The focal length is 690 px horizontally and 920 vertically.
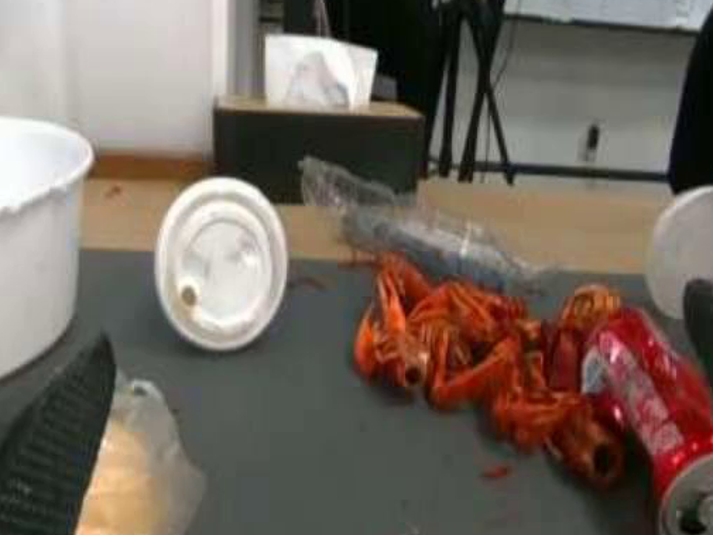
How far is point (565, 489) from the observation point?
0.390 meters

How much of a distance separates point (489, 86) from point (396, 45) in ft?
2.117

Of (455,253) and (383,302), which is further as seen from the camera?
(455,253)

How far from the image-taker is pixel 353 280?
23.82 inches

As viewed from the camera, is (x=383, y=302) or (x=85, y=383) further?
(x=383, y=302)

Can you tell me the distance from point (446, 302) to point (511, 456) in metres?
0.140

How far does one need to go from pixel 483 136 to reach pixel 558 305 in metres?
2.390

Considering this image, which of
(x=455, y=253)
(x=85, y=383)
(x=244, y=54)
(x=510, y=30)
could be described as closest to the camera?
(x=85, y=383)

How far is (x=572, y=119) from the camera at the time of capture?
9.735ft

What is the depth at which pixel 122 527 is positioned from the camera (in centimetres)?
28.5

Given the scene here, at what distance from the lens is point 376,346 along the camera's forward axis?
465mm

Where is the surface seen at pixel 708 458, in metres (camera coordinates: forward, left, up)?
(0.329, -0.167, -0.068)

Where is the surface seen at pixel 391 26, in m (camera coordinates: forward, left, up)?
(2.712, -0.137, 0.712)

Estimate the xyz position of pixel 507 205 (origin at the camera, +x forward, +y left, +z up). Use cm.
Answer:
(82.8, -18.0, 5.5)

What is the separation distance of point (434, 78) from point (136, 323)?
226.0cm

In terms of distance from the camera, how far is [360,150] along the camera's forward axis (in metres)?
0.758

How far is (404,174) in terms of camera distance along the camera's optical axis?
2.545ft

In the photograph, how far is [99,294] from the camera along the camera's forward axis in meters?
0.540

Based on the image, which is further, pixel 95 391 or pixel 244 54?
pixel 244 54

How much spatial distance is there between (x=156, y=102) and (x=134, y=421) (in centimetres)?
51.0

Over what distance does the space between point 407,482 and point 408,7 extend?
246.4 centimetres

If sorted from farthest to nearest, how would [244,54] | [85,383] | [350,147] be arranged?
[244,54]
[350,147]
[85,383]

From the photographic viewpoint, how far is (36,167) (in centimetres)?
53.3
